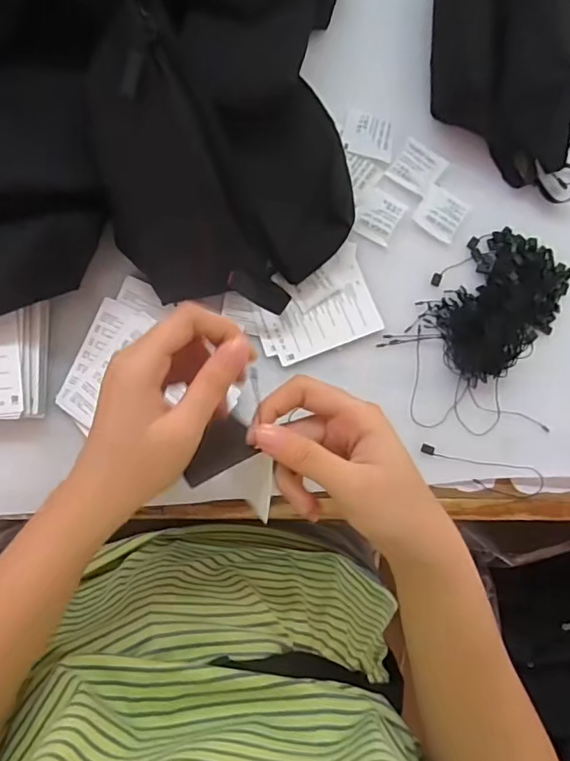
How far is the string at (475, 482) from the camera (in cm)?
43.1
